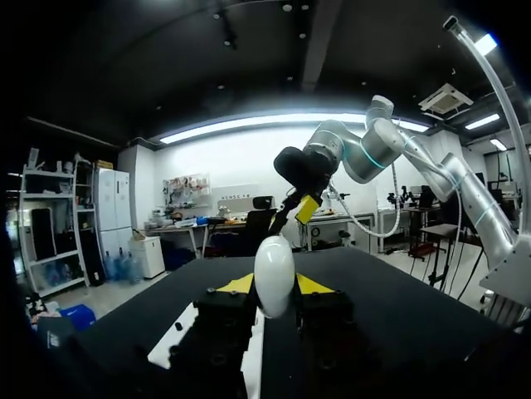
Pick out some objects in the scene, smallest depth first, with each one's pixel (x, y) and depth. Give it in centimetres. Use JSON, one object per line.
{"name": "clear water bottle", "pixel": [135, 275], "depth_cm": 182.1}
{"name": "black office chair", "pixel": [258, 222], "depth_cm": 202.8}
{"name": "white cabinet", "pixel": [148, 250], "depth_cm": 205.9}
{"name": "workbench", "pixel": [315, 220], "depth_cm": 221.0}
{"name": "workbench", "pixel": [190, 230], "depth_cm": 255.8}

